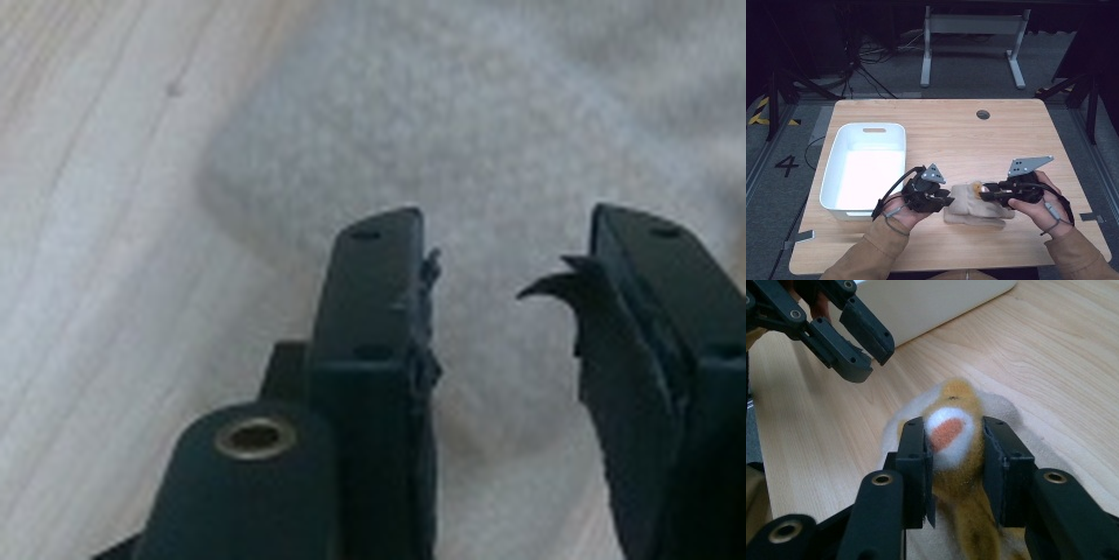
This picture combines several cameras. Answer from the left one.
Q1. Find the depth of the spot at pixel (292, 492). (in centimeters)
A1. It's 7.0cm away.

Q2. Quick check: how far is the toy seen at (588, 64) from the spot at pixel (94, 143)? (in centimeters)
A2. Around 13.2cm, point to point.

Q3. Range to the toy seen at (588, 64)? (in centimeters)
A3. Approximately 13.3cm.

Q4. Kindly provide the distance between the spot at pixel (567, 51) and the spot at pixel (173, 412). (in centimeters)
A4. Roughly 11.1cm in a straight line.

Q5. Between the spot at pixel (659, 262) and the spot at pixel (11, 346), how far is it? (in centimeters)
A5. Around 14.9cm.

